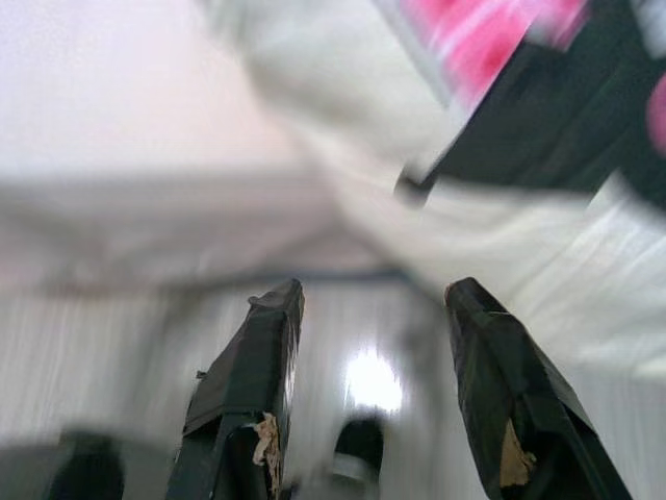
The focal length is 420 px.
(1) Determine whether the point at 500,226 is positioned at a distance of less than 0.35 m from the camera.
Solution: Yep.
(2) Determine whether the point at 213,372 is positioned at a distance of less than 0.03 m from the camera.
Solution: Nope.
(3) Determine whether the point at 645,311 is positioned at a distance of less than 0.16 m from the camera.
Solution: Nope.
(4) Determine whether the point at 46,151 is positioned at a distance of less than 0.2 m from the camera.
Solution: Nope.
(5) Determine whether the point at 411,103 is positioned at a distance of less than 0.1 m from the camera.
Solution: Nope.
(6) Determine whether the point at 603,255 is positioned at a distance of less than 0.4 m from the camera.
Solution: Yep.
